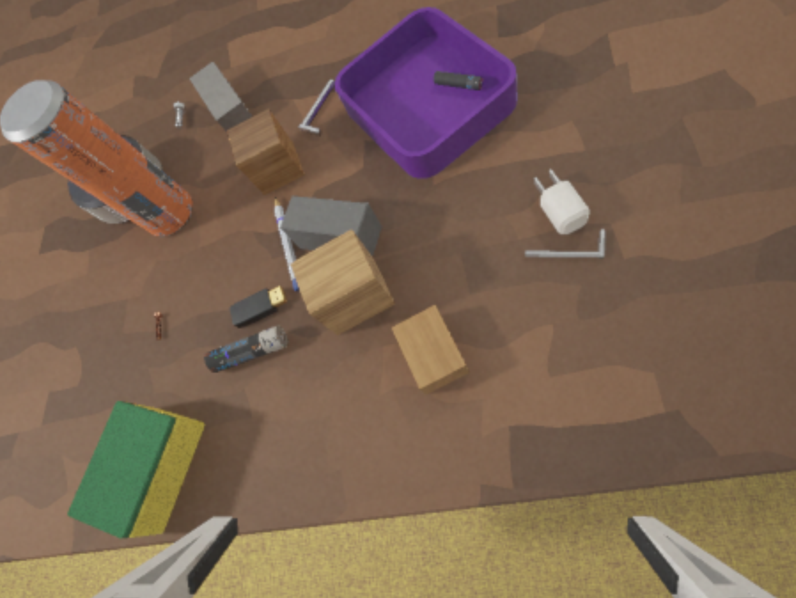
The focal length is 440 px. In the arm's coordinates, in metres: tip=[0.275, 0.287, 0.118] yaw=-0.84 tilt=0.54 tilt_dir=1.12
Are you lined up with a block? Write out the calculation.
Block: at (429, 350)
Where the gripper would land: (498, 499)
Gap right in the image: about -0.042 m
Gap up in the image: about 0.099 m
Image right, in the arm's axes = (cos(yaw), sin(yaw)) = (cos(-0.84), sin(-0.84)) = (0.667, -0.745)
Image up, in the arm's axes = (-sin(yaw), cos(yaw)) = (0.745, 0.667)
Move = gap right * image right + gap up * image up = -0.042 * (0.667, -0.745) + 0.099 * (0.745, 0.667) = (0.046, 0.097) m
New position = tip + move = (0.275, 0.287) + (0.046, 0.097) = (0.321, 0.384) m
Length of the move = sqrt(0.046^2 + 0.097^2) = 0.107 m
Lined up (within 0.02 m)? 0.107 >= 0.02, so no
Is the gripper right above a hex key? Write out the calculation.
Hex key: at (573, 254)
Where the gripper would land: (498, 499)
Gap right in the image: about 0.063 m
Gap up in the image: about 0.171 m
Image right, in the arm's axes = (cos(yaw), sin(yaw)) = (cos(-0.84), sin(-0.84)) = (0.667, -0.745)
Image up, in the arm's axes = (-sin(yaw), cos(yaw)) = (0.745, 0.667)
Move = gap right * image right + gap up * image up = 0.063 * (0.667, -0.745) + 0.171 * (0.745, 0.667) = (0.169, 0.067) m
New position = tip + move = (0.275, 0.287) + (0.169, 0.067) = (0.444, 0.354) m
Length of the move = sqrt(0.169^2 + 0.067^2) = 0.182 m
Lined up (within 0.02 m)? 0.182 >= 0.02, so no
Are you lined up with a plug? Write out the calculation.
Plug: at (562, 204)
Where the gripper would land: (498, 499)
Gap right in the image: about 0.058 m
Gap up in the image: about 0.202 m
Image right, in the arm's axes = (cos(yaw), sin(yaw)) = (cos(-0.84), sin(-0.84)) = (0.667, -0.745)
Image up, in the arm's axes = (-sin(yaw), cos(yaw)) = (0.745, 0.667)
Move = gap right * image right + gap up * image up = 0.058 * (0.667, -0.745) + 0.202 * (0.745, 0.667) = (0.189, 0.092) m
New position = tip + move = (0.275, 0.287) + (0.189, 0.092) = (0.464, 0.379) m
Length of the move = sqrt(0.189^2 + 0.092^2) = 0.210 m
Lined up (within 0.02 m)? 0.210 >= 0.02, so no
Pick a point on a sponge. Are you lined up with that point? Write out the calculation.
Sponge: at (135, 471)
Where the gripper would land: (498, 499)
Gap right in the image: about -0.255 m
Gap up in the image: about 0.018 m
Image right, in the arm's axes = (cos(yaw), sin(yaw)) = (cos(-0.84), sin(-0.84)) = (0.667, -0.745)
Image up, in the arm's axes = (-sin(yaw), cos(yaw)) = (0.745, 0.667)
Move = gap right * image right + gap up * image up = -0.255 * (0.667, -0.745) + 0.018 * (0.745, 0.667) = (-0.157, 0.202) m
New position = tip + move = (0.275, 0.287) + (-0.157, 0.202) = (0.118, 0.489) m
Length of the move = sqrt((-0.157)^2 + 0.202^2) = 0.256 m
Lined up (within 0.02 m)? 0.256 >= 0.02, so no
